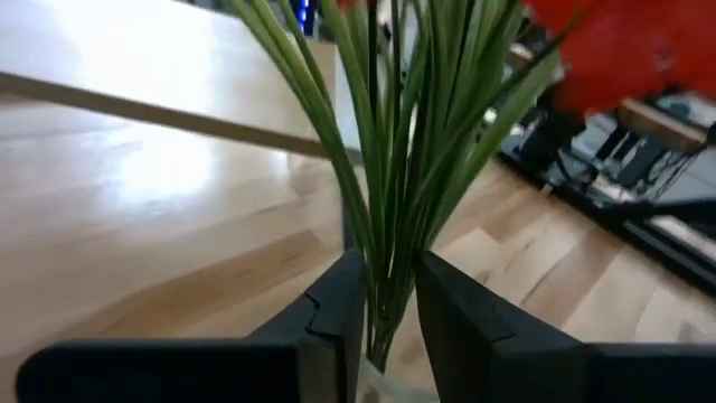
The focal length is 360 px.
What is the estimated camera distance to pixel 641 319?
39.6cm

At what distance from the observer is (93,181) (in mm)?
336

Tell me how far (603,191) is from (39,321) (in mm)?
704

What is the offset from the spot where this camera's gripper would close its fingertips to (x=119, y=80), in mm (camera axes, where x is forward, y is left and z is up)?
(85, 141, 86)

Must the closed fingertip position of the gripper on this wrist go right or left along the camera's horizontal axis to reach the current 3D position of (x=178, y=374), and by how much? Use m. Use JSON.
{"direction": "left", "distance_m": 0.028}

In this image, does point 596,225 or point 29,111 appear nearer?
point 29,111

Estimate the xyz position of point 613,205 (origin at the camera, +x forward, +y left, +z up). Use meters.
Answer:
(0.522, -0.369, -0.002)

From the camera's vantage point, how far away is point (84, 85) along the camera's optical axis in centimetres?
18.2

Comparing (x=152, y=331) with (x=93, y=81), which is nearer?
(x=93, y=81)

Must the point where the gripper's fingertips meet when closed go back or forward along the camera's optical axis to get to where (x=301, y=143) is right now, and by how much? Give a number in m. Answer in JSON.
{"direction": "forward", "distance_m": 0.095}

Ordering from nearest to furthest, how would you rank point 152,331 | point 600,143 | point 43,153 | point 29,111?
point 152,331, point 43,153, point 29,111, point 600,143

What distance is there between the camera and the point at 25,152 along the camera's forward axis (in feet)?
1.118

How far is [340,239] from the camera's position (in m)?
0.367

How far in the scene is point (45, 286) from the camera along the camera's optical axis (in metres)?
0.250

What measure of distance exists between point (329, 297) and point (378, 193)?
0.038m

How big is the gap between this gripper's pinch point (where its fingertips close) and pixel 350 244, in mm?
257

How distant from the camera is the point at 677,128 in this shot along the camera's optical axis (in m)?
1.232

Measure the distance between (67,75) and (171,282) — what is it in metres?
0.158

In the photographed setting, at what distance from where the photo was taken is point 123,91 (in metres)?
0.188

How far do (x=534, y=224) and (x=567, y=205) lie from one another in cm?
11.4

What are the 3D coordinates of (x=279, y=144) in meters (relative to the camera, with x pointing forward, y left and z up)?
(0.204, 0.046, 0.033)

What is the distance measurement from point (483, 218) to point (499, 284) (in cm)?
11.1

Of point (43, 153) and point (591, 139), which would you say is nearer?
point (43, 153)

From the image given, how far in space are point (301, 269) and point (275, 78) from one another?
0.532 feet

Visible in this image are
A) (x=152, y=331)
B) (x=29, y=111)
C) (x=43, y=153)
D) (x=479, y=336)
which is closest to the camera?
(x=479, y=336)

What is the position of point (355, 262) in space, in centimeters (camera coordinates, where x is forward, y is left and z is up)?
(9.4, 0.1, -1.5)

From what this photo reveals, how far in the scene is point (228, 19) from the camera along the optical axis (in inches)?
12.80
